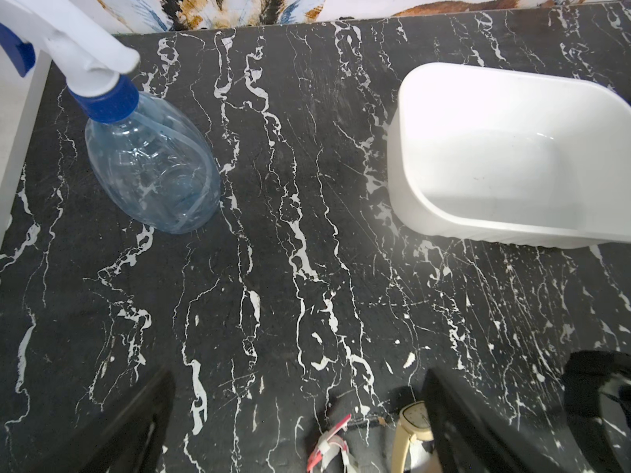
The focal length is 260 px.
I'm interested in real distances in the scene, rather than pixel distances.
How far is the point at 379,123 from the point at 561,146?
0.21 m

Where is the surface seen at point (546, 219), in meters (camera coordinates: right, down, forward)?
(0.247, -0.018, 0.301)

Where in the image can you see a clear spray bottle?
(152, 180)

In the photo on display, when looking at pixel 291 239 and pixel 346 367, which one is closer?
pixel 346 367

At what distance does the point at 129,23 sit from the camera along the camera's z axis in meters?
0.33

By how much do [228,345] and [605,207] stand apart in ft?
1.30

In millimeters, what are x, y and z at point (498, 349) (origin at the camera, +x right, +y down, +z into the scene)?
(169, 98, 260)

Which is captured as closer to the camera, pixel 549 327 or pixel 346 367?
pixel 346 367

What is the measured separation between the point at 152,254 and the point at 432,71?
31.9 cm

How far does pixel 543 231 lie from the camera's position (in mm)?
233

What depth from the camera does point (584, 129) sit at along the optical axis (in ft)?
0.97

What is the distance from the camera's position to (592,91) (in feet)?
0.89

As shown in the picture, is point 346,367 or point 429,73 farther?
point 429,73

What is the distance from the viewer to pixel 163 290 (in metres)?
0.24

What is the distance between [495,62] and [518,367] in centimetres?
35.5

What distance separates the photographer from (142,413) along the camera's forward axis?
0.260ft

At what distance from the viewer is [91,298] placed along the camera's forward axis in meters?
0.23

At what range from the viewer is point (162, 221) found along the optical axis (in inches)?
8.26
